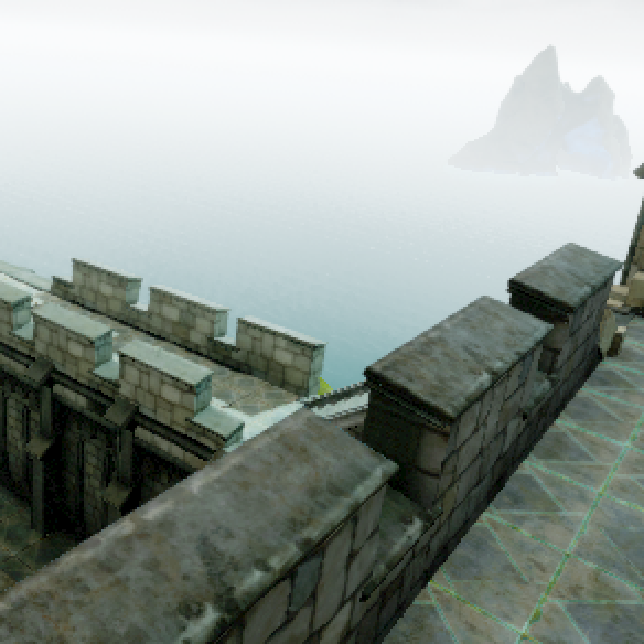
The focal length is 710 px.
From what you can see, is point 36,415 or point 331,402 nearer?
point 331,402

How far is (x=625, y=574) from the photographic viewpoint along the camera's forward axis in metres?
6.30

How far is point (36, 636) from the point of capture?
2494 mm

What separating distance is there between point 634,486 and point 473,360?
9.92ft

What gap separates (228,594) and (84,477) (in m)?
15.5

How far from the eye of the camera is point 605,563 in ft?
21.0

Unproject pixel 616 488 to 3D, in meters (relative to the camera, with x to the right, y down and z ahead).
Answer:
(2.78, 1.62, 7.56)

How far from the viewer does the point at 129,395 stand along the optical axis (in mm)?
15200

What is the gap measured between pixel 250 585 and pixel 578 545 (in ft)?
14.3

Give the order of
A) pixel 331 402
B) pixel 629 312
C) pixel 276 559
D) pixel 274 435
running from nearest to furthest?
pixel 276 559, pixel 274 435, pixel 629 312, pixel 331 402

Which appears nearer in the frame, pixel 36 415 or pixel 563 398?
pixel 563 398

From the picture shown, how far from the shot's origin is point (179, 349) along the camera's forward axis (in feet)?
60.9

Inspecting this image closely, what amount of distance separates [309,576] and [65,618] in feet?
4.39

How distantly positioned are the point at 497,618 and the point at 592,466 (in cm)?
286

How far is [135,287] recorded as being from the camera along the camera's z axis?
19662 mm

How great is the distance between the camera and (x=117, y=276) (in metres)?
19.4

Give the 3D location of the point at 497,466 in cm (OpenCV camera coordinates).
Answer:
(149, 128, 671)

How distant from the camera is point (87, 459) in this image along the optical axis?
16953mm

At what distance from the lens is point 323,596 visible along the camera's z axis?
151 inches

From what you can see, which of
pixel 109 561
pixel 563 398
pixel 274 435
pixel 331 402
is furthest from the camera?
pixel 331 402

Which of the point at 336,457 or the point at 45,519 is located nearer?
the point at 336,457

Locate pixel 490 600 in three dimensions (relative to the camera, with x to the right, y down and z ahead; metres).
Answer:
(1.20, 2.10, 5.70)

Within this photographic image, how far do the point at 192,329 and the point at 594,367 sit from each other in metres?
10.7
